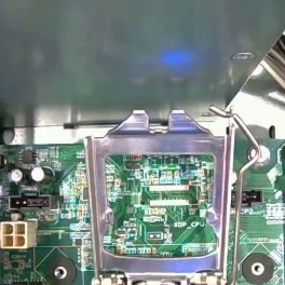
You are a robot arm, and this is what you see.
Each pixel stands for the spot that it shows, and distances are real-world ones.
From point (189, 76) to point (269, 85) it is 7.3 centimetres.
Seen from the camera, point (58, 278) lies at a depth of 15.9 centimetres.
Of point (161, 60) and point (36, 240), the more distant from the viewpoint is point (36, 240).
The real-world distance between point (161, 60) and point (58, 278) is approximately 9.7 centimetres.
Seen from the camera, point (189, 76) lies at a depth of 11.5 centimetres.
Of point (119, 84) and point (3, 4), the one nearer the lens is point (3, 4).
In this image, the depth of point (269, 85) is roughly 17.7 centimetres.
